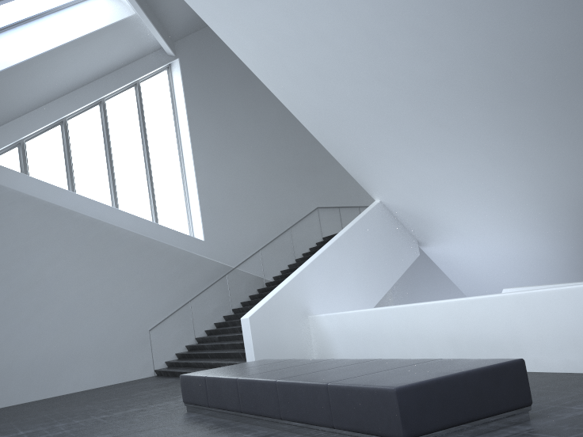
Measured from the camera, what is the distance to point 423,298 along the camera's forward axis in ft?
83.5

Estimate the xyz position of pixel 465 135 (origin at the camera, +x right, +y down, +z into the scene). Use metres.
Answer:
(3.11, -1.48, 12.64)

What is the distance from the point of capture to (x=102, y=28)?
60.3 ft

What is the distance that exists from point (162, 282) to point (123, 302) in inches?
55.0

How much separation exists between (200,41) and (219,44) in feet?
2.57

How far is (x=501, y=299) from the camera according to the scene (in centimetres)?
991

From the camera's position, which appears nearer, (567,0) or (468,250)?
(567,0)

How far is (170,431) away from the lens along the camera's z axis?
9008 millimetres

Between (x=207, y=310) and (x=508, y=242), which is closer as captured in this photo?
(x=508, y=242)

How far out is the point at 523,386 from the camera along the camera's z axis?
255 inches

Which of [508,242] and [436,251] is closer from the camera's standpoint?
[508,242]

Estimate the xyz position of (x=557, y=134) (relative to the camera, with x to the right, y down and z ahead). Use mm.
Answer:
(4117, -1294, 10954)

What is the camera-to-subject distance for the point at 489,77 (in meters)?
10.6

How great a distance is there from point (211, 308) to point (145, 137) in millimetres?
5580

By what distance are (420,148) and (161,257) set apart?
922 centimetres

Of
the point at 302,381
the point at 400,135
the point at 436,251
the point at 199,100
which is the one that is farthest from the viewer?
the point at 199,100

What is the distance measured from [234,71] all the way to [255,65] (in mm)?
8817

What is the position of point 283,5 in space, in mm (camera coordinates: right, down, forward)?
(-131, -3681, 12157)

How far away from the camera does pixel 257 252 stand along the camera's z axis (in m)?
22.8

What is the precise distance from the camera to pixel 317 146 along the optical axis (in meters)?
25.8

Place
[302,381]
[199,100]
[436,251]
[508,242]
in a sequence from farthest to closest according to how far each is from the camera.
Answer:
[199,100] > [436,251] > [508,242] > [302,381]

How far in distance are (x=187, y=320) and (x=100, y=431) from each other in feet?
34.6

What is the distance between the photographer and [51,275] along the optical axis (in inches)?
708
